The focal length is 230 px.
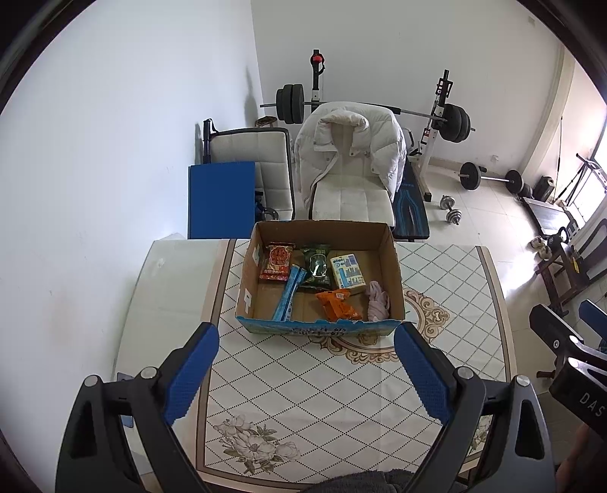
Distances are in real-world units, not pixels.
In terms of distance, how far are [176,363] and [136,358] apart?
60.9 cm

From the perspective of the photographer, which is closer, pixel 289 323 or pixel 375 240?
pixel 289 323

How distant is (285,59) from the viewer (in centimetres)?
135.6

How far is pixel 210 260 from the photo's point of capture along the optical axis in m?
0.631

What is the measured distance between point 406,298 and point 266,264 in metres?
0.374

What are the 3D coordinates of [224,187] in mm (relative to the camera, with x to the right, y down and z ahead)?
(-334, -293, 909)

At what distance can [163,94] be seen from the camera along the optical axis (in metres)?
0.570

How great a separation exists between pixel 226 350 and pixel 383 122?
46.05 inches

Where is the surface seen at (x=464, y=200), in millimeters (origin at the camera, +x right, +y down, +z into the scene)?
(1477, -527, 1743)

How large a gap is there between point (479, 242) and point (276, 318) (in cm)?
177.0

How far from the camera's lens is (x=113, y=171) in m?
0.461

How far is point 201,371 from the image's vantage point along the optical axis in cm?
8.9

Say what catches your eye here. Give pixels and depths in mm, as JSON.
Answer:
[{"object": "orange packet", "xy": [338, 305], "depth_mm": 482}, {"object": "red packet", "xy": [277, 262], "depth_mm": 575}, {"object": "pink soft cloth", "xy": [376, 302], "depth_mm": 490}, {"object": "blue strip packet", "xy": [289, 292], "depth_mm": 528}, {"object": "open cardboard box", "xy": [393, 262], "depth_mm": 496}, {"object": "blue-white pack", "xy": [347, 270], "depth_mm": 534}]

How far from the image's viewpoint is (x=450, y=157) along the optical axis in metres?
1.917

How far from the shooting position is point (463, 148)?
5.819 feet

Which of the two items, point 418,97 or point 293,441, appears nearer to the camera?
point 293,441

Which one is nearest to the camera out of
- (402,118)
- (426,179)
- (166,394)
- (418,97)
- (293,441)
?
(166,394)

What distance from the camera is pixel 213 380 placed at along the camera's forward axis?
45.2 centimetres
